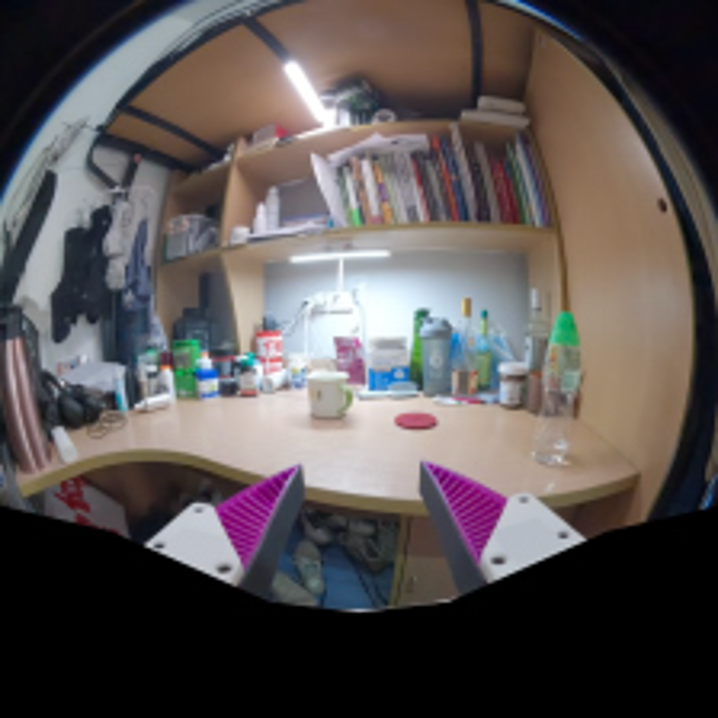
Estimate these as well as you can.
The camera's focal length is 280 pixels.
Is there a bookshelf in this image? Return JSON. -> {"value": true}
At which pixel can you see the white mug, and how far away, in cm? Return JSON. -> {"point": [328, 395], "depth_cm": 60}
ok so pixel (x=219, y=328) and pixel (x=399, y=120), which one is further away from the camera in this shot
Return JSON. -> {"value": "pixel (x=219, y=328)"}
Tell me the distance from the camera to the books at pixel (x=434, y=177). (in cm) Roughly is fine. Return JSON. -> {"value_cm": 63}
